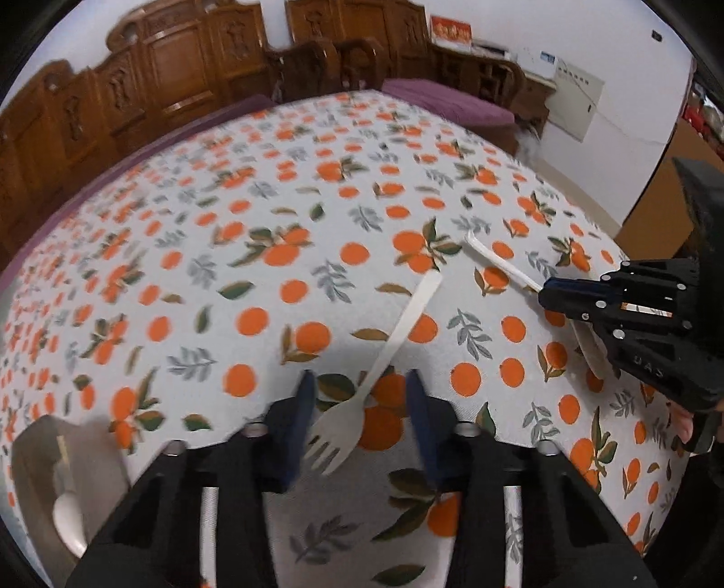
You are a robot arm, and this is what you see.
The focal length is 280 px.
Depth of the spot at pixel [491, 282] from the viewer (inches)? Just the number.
7.6
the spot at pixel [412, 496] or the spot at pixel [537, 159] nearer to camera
spot at pixel [412, 496]
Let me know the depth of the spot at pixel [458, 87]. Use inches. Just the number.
36.7
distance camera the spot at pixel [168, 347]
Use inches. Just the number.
6.3
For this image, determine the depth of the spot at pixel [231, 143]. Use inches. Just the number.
12.8
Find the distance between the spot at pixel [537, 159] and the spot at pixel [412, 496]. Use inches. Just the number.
71.1
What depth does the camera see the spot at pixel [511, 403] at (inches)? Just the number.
5.7
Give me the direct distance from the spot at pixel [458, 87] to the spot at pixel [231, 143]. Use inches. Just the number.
46.5
